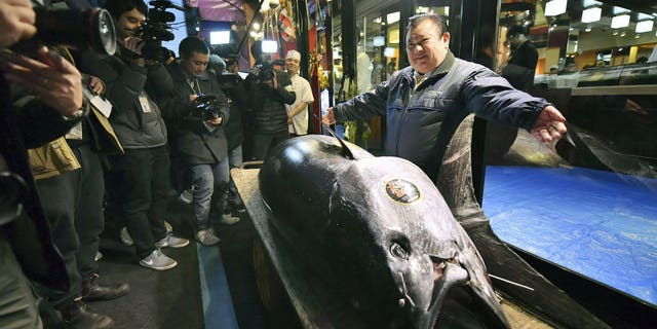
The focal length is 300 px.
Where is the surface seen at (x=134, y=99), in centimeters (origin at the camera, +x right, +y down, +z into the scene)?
(-160, -54, 248)

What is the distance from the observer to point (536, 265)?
1980mm

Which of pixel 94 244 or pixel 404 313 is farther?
pixel 94 244

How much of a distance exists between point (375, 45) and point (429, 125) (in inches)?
326

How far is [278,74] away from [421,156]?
2.98 meters

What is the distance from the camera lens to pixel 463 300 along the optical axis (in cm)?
104

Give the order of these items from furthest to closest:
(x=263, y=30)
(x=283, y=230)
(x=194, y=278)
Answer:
(x=263, y=30) > (x=194, y=278) > (x=283, y=230)

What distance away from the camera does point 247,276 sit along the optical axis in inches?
109

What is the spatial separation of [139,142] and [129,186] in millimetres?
390

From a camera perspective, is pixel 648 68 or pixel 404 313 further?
pixel 648 68

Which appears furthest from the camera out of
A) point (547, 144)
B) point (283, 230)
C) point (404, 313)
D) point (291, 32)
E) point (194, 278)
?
point (291, 32)

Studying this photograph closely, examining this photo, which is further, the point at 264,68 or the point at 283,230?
the point at 264,68

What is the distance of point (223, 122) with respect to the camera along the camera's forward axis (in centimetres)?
323

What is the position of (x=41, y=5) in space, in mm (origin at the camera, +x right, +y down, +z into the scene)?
(-818, -452, 855)

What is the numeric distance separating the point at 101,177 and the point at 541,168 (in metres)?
6.80

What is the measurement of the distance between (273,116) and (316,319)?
133 inches

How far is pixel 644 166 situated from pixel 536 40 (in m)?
4.09

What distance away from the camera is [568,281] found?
1834mm

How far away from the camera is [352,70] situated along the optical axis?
223 inches

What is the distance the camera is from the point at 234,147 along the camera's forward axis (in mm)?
3971

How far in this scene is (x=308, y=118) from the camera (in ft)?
18.1

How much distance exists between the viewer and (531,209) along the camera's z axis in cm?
395

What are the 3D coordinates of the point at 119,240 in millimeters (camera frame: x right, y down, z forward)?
(-2398, 866, 3443)
